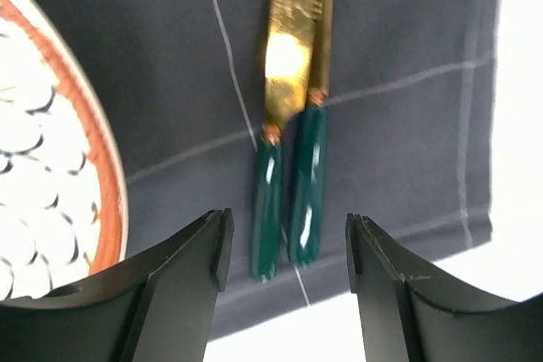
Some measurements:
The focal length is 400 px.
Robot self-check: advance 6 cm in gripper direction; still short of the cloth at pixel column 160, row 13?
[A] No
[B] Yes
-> [A]
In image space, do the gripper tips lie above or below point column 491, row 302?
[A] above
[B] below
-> [A]
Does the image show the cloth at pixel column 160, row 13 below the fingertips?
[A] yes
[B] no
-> [B]
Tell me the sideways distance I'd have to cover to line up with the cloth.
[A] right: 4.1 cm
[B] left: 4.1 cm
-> [B]
